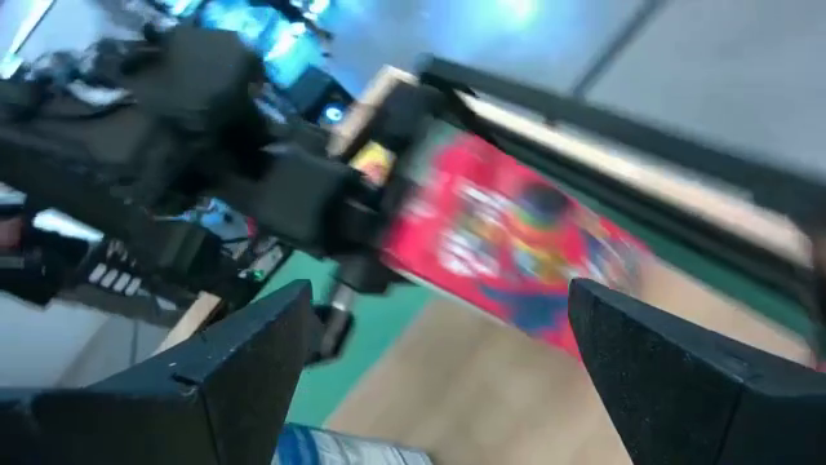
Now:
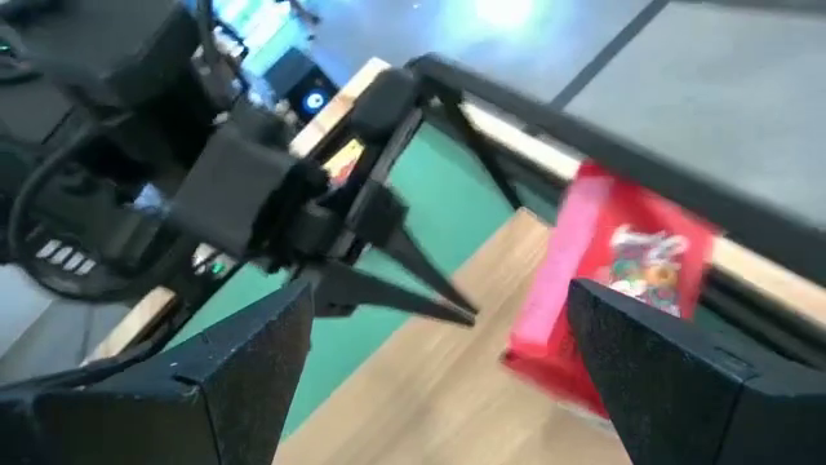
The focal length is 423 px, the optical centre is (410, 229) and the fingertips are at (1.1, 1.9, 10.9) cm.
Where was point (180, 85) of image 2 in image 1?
[244, 111]
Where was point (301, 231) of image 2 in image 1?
[348, 225]
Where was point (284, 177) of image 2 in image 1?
[338, 181]
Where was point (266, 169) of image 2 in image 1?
[325, 175]
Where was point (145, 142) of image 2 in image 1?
[216, 159]
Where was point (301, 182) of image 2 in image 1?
[345, 184]
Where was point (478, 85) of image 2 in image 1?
[489, 84]
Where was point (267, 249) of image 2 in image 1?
[320, 242]
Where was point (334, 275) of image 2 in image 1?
[374, 260]
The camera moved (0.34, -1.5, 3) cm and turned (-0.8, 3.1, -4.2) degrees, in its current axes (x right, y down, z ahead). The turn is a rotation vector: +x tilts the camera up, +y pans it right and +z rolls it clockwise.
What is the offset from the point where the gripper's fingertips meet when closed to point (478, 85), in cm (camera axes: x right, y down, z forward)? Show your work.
In image 1: (489, 84)
Lens distortion: small
With the camera's turn undone = (489, 84) rotated by (0.8, -3.1, 4.2) degrees = (476, 84)
Shift in x = 476 − 478 = -2 px, too small to triangulate
Depth by eye ≈ 18.3 cm
Right of the camera = (x − centre x) × depth ÷ focal length = (478 − 410) × 18.3 ÷ 423 = 2.9 cm
Down from the camera = (y − centre y) × depth ÷ focal length = (85 − 229) × 18.3 ÷ 423 = -6.2 cm
Offset = (right, down, depth) − fingertips = (2.9, -6.2, 18.3) − (1.1, 1.9, 10.9) = (1.8, -8.1, 7.4) cm
Would closing now pinch that exact spot? no
